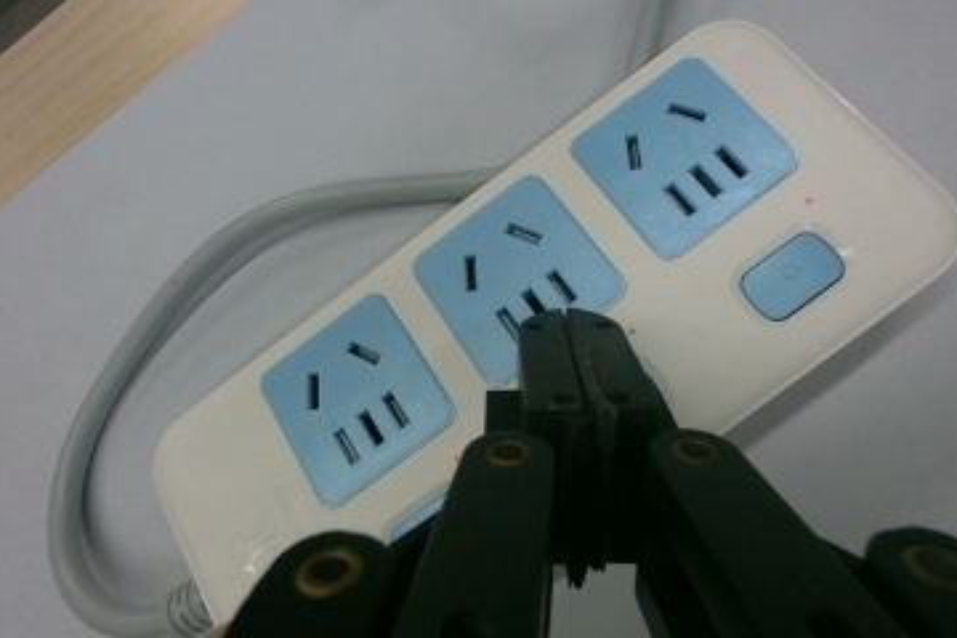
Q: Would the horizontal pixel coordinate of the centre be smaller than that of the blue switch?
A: Yes
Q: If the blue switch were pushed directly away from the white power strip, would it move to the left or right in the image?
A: Right
